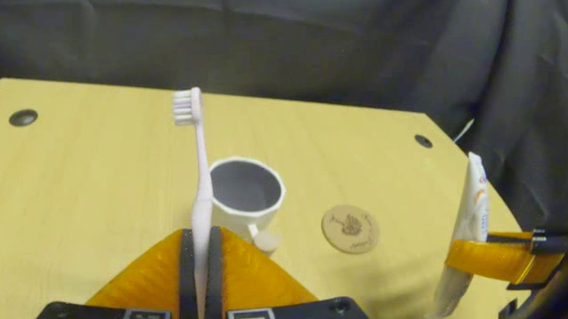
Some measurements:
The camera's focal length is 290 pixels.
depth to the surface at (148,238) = 34 cm
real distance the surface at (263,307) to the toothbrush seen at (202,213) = 8 cm
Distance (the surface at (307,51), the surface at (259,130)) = 28 cm
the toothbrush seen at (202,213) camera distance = 15 cm
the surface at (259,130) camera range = 63 cm
